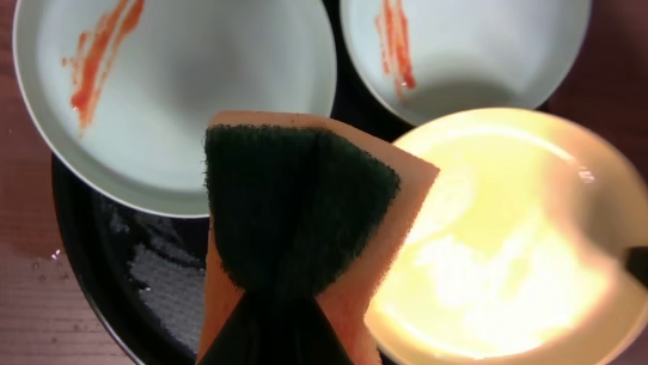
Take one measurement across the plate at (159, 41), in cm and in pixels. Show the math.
True size ≈ 17.9 cm
Edges: (20, 87), (335, 87)
Size in the image = 335 - 20 = 315 px
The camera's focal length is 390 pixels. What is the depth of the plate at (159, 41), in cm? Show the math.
Depth = focal length · true size / size in the image = 390 · 17.9 / 315 = 22.2 cm
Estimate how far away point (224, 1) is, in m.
0.249
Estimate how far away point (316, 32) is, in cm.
25.3
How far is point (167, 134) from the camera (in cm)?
24.2
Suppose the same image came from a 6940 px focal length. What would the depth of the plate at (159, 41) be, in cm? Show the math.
Depth = focal length · true size / size in the image = 6940 · 17.9 / 315 = 394.4 cm
